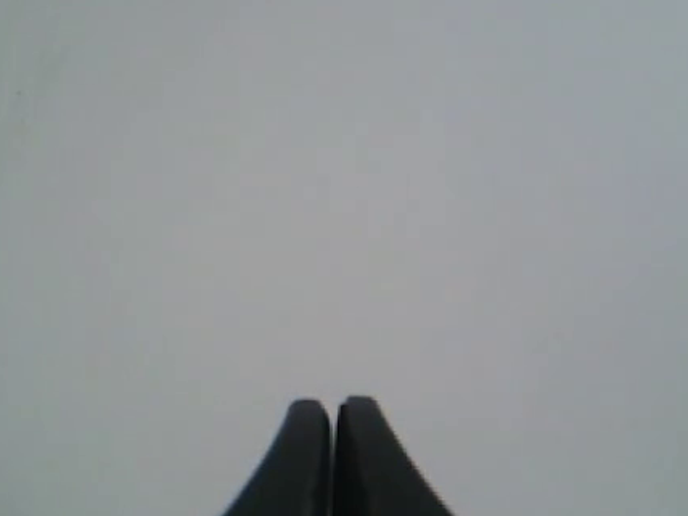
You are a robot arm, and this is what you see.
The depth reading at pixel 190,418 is 321 mm.
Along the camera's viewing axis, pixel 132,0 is 347 mm out.
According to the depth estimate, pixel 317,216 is 336 mm from the camera.
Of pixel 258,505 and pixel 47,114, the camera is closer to pixel 258,505.
